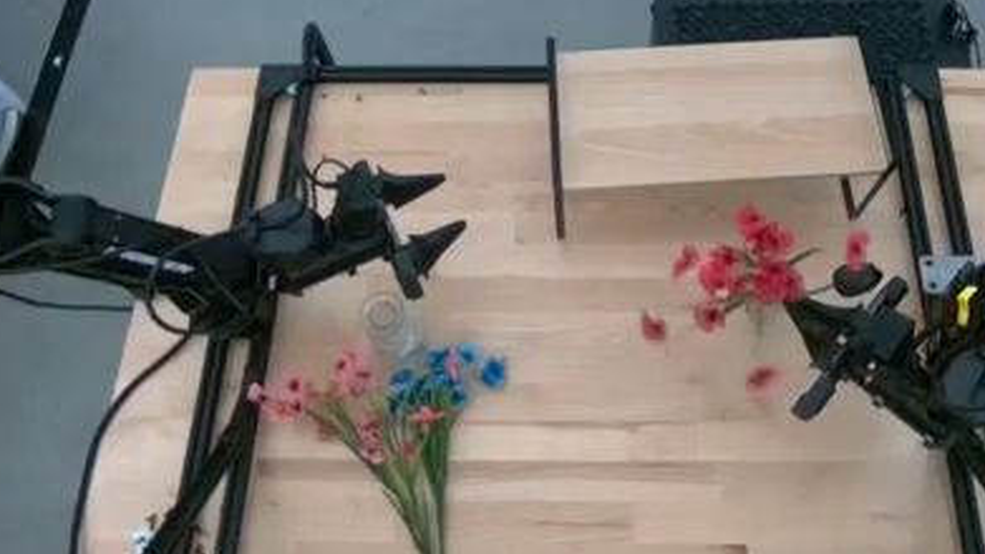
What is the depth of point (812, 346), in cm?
83.7
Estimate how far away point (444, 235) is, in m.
0.906
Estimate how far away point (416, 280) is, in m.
0.864
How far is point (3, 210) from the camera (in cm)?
73.4
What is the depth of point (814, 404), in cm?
76.1
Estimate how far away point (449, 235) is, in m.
0.908
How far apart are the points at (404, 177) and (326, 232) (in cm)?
11.3
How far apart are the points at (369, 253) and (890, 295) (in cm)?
56.3
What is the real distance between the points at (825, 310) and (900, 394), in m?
0.107
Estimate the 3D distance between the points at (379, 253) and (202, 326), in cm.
23.2
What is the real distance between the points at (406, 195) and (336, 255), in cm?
11.9
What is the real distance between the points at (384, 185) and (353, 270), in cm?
10.5
